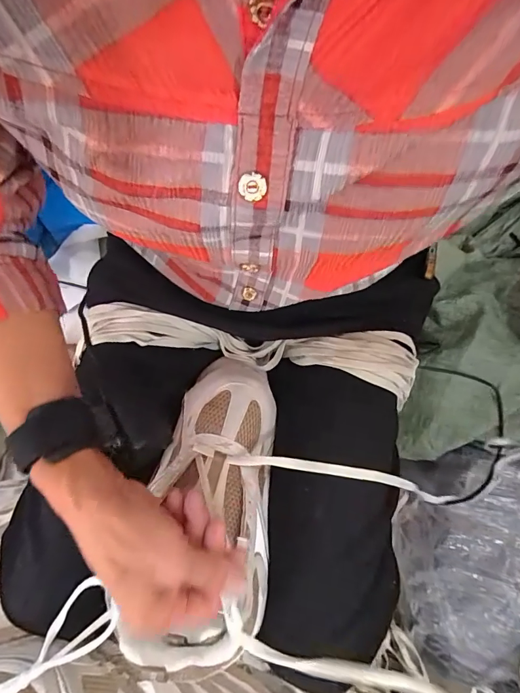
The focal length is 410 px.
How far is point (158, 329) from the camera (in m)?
0.38
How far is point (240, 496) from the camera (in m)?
0.32
